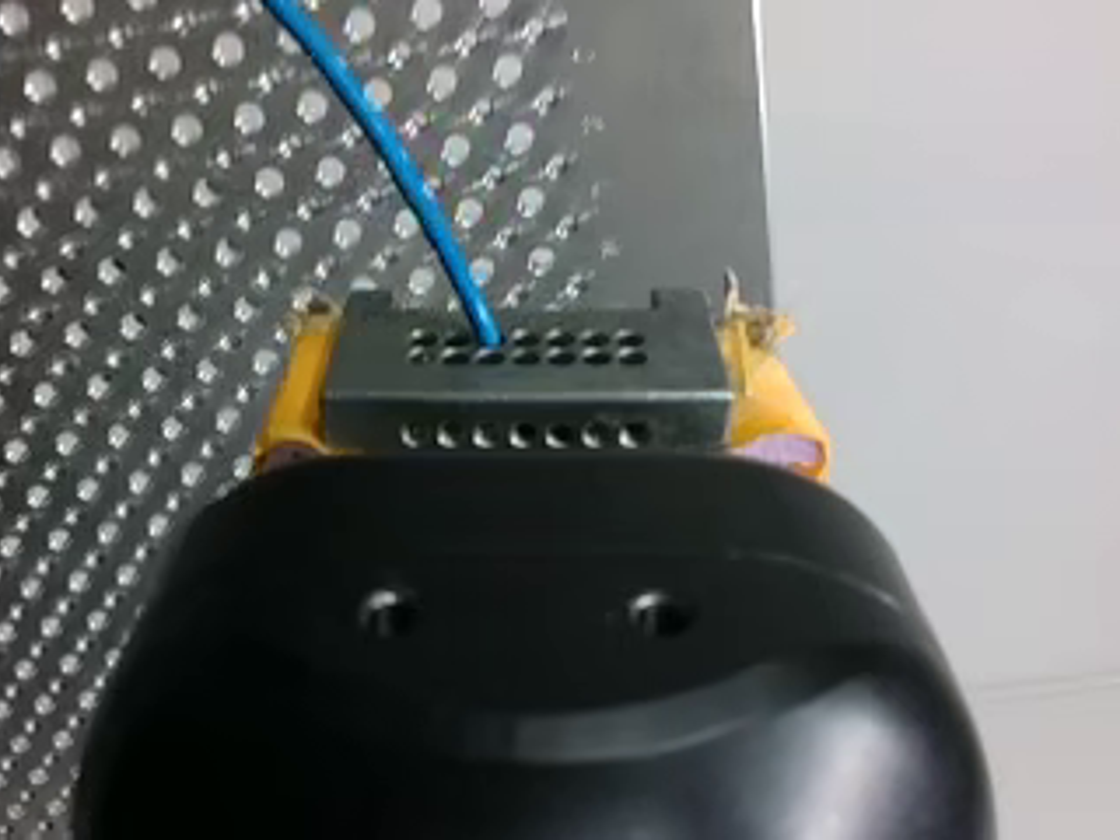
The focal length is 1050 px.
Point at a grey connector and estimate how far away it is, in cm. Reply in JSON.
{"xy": [523, 376], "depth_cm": 12.3}
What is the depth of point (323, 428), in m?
0.124
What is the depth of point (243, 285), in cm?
34.9
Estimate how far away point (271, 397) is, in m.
0.371
